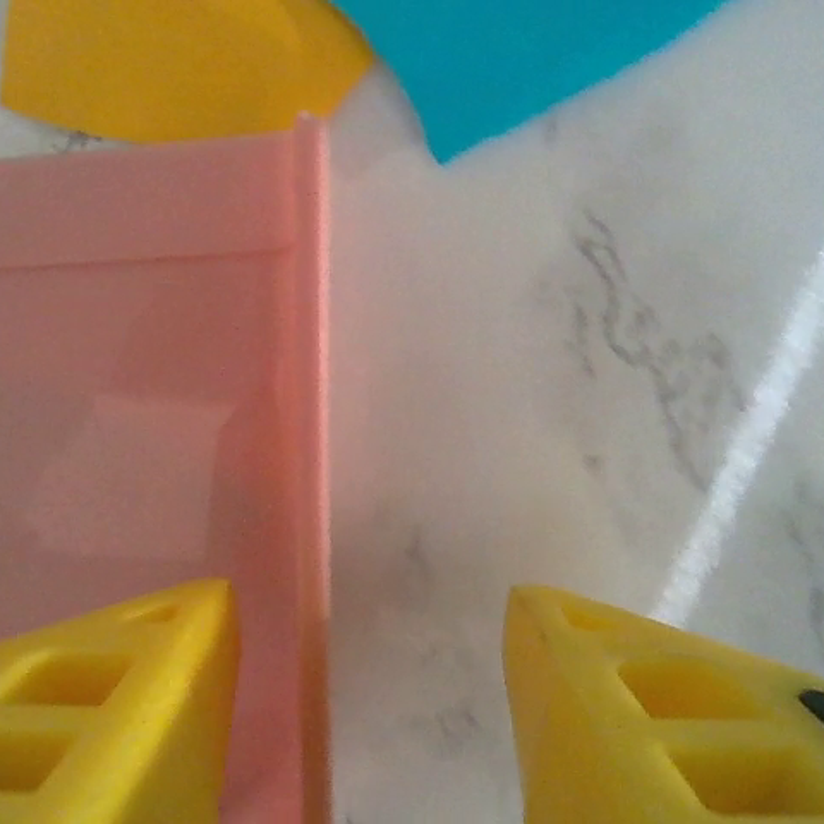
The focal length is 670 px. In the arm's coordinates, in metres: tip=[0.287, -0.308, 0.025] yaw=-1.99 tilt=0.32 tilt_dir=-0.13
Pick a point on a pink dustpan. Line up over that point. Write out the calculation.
Pink dustpan: pixel (45, 431)
Spot straight below the gripper: (380, 582)
Error right in the image ≈ -0.054 m
Error up in the image ≈ 0.023 m
Image right, in the arm's axes = (cos(yaw), sin(yaw)) = (cos(-1.99), sin(-1.99)) = (-0.407, -0.913)
Image up, in the arm's axes = (-sin(yaw), cos(yaw)) = (0.913, -0.407)
Move = error right × image right + error up × image up = -0.054 × (-0.407, -0.913) + 0.023 × (0.913, -0.407) = (0.043, 0.040) m
Target = tip + move = (0.287, -0.308) + (0.043, 0.040) = (0.330, -0.268) m
Length of the move = √(0.043² + 0.040²) = 0.059 m
Lined up already (within 0.02 m)? 0.059 ≥ 0.02, so no
